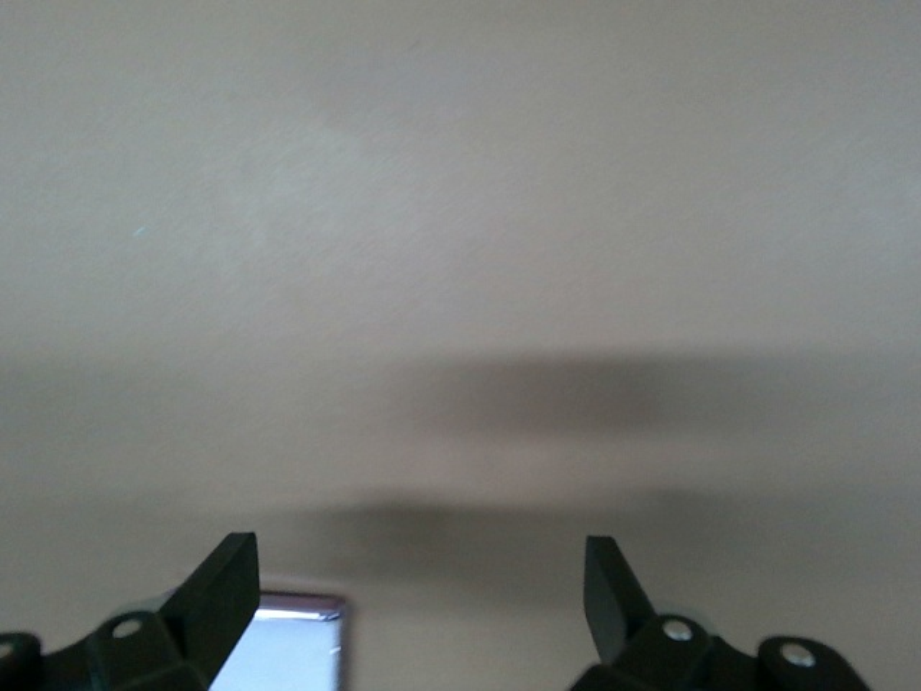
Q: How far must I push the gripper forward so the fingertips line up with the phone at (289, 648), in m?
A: It's 0.051 m.
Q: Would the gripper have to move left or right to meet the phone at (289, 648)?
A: Left!
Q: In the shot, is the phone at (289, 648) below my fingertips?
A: Yes.
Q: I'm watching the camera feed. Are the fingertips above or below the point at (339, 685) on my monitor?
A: In the picture, the fingertips are above the point at (339, 685).
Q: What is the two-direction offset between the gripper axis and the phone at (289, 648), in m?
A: It's 0.058 m left and 0.067 m down.
